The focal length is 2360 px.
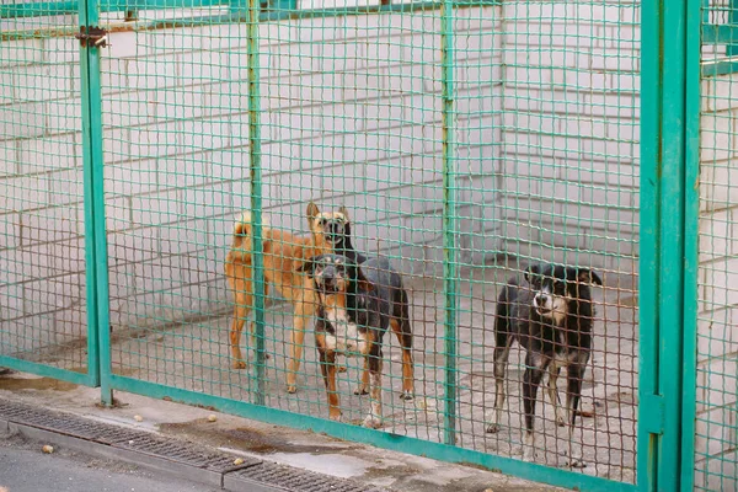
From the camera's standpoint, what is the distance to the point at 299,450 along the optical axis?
12116mm

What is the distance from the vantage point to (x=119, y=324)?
14.8 metres

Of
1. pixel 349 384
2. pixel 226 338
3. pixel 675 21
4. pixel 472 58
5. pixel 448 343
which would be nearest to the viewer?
pixel 675 21

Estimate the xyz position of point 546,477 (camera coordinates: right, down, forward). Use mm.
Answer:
(787, 1027, 10469)

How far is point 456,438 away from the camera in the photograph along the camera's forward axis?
12192mm

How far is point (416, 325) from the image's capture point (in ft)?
58.8

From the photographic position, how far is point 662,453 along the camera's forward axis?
31.7 ft

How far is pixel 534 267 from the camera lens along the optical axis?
39.2 feet

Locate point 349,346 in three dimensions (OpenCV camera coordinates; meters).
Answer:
(-0.11, 0.56, 13.13)

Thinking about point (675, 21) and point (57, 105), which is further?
point (57, 105)

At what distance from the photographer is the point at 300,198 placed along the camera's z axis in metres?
17.2

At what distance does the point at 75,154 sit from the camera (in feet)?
51.7

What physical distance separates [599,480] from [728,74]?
6.17 ft

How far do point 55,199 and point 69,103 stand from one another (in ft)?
2.96

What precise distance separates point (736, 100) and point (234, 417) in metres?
4.93

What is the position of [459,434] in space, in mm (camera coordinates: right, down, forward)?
(481, 1004, 12571)

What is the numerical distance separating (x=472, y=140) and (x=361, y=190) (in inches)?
83.8

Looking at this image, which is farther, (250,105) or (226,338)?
(226,338)

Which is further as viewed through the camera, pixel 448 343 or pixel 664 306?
pixel 448 343

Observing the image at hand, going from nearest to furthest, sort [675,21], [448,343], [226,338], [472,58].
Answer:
1. [675,21]
2. [448,343]
3. [226,338]
4. [472,58]

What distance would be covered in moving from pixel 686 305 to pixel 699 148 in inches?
24.9

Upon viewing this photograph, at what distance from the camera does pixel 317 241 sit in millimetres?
15912

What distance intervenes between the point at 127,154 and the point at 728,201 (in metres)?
7.87
